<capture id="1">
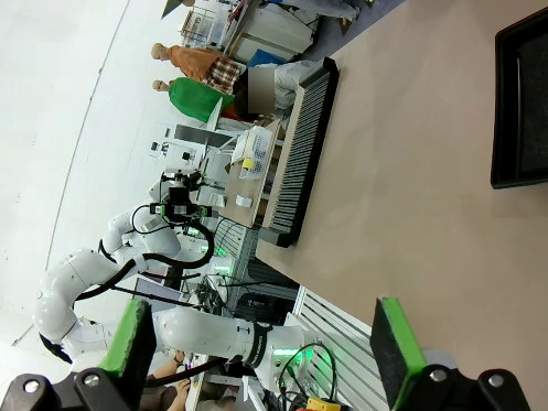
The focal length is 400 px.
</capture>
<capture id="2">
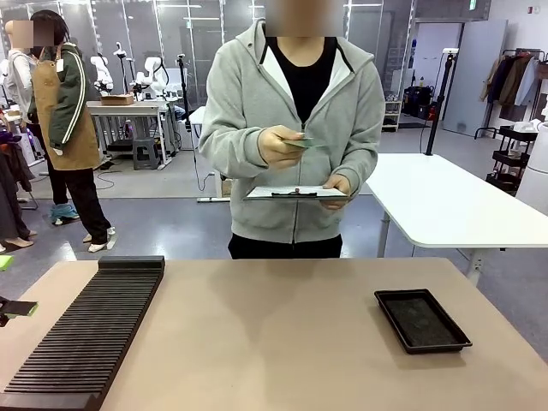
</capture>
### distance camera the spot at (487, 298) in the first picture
Depth: 37.0 centimeters.

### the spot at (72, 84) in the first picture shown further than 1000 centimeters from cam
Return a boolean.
false

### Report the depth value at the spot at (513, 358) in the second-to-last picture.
Roughly 31.0 centimeters.

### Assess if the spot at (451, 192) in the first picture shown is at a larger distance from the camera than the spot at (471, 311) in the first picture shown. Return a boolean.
true

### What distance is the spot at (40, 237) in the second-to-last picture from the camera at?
491.0 centimeters from the camera.

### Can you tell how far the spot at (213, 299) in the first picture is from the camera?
Close to 228.6 centimeters.

